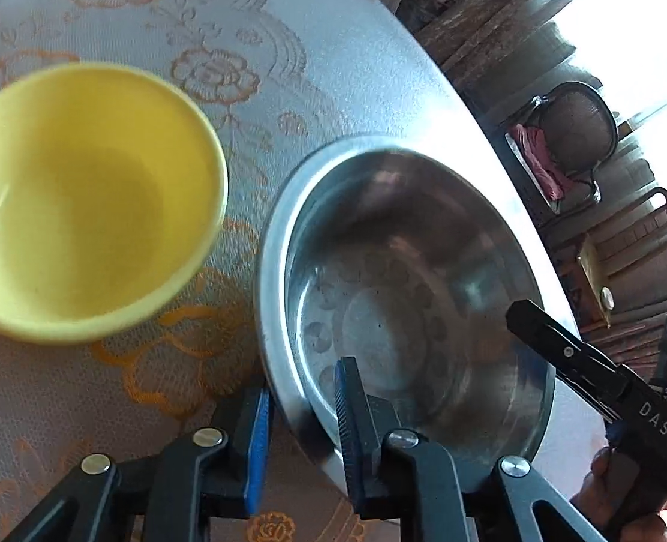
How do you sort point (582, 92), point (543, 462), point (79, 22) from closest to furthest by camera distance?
point (79, 22)
point (543, 462)
point (582, 92)

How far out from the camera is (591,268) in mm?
1518

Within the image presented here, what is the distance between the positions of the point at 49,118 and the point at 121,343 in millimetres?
104

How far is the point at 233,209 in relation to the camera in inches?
7.14

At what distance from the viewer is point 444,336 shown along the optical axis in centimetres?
20.2

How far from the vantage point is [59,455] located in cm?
10.3

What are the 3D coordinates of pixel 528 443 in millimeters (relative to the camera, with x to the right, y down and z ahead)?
(100, 86, 153)

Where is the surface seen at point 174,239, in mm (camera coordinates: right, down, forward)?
(-65, -13, 141)

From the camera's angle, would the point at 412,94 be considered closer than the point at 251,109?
No

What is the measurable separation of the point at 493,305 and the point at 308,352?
0.369 feet

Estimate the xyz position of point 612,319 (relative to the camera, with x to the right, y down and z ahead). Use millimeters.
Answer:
(1630, 277, 1679)

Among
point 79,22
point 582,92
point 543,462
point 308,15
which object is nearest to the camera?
point 79,22

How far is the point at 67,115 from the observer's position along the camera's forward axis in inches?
4.73

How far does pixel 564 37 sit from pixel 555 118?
0.536m

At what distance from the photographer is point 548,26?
4.801ft

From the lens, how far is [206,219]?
0.130 m

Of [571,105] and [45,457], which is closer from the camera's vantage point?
[45,457]

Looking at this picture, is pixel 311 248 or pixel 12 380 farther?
pixel 311 248

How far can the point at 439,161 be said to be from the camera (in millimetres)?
182

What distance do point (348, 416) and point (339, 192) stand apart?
0.347 feet

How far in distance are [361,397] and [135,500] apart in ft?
0.210

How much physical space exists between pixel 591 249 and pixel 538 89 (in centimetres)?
93.2

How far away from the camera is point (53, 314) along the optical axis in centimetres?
11.5
